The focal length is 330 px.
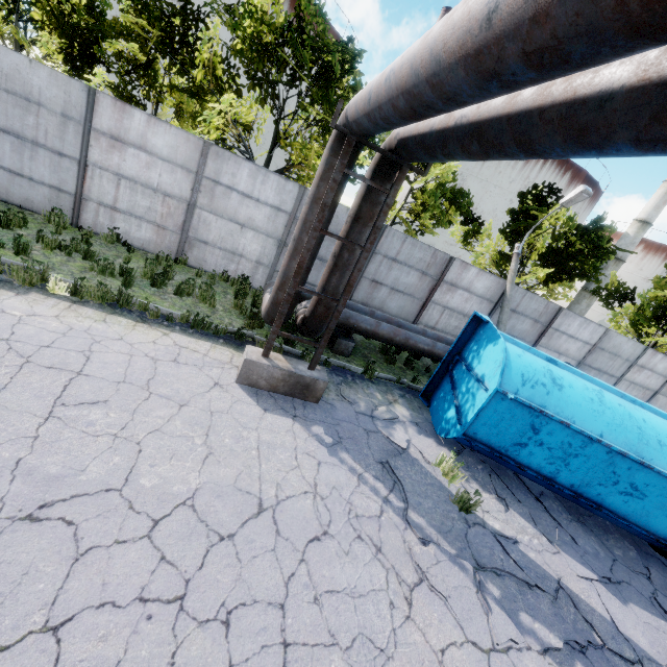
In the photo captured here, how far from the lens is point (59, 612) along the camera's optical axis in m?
2.81

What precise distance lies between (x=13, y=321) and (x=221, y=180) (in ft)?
21.4

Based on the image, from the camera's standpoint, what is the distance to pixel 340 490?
5254 millimetres

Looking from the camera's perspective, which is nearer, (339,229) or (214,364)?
(214,364)

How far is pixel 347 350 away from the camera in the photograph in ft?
31.8

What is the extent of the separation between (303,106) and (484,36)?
11.6 metres

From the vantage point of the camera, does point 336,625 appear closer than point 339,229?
Yes

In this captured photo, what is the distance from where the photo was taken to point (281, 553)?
4004 mm

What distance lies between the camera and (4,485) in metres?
3.45

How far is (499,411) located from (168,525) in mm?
6009

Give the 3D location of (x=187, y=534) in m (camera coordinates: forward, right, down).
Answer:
(3.76, -1.65, 2.26)

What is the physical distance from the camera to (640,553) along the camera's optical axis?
718cm

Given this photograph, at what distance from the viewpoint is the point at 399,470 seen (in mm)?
6121

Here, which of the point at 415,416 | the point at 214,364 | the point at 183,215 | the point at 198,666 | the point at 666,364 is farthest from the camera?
the point at 666,364

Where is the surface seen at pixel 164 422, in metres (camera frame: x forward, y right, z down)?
(4.99, -2.53, 1.33)

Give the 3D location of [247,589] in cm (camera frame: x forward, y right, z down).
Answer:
(353, -91, 271)

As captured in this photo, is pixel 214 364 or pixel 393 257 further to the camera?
pixel 393 257

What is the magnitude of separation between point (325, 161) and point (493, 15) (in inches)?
178

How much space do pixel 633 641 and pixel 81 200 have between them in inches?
598

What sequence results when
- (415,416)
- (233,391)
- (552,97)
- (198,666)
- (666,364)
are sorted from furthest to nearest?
(666,364)
(415,416)
(233,391)
(198,666)
(552,97)

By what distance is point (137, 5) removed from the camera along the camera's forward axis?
10695 millimetres

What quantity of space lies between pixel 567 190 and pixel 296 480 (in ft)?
311

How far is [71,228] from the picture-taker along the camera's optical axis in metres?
9.70
